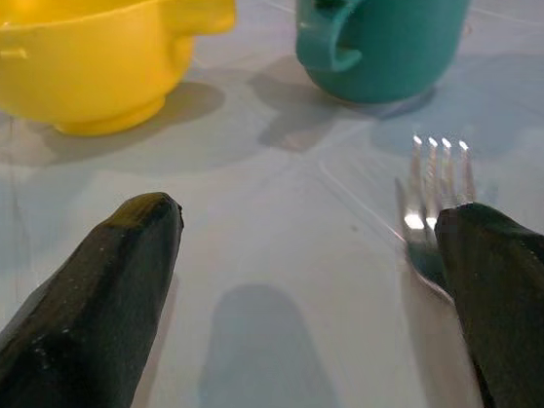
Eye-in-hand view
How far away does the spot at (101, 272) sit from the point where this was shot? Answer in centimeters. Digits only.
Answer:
6.5
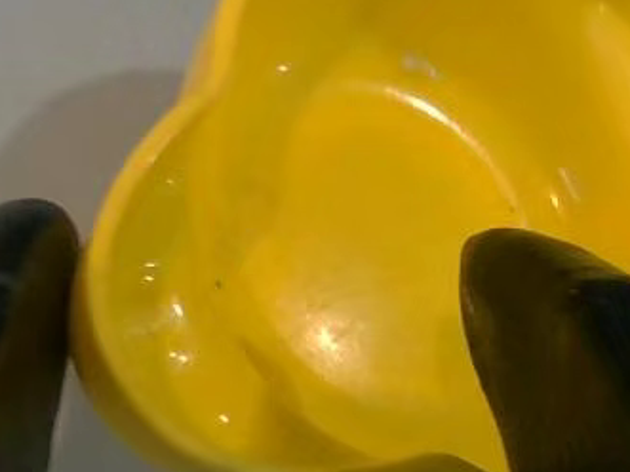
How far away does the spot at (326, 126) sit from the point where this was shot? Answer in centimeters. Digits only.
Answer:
15.5
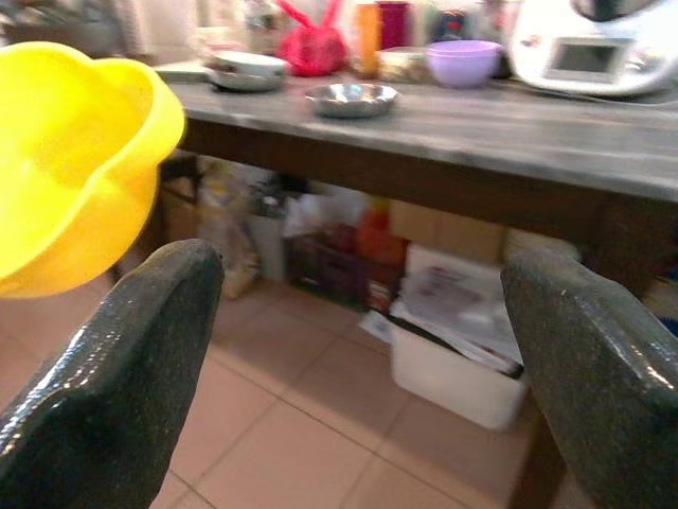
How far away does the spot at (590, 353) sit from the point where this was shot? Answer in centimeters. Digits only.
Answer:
6.7
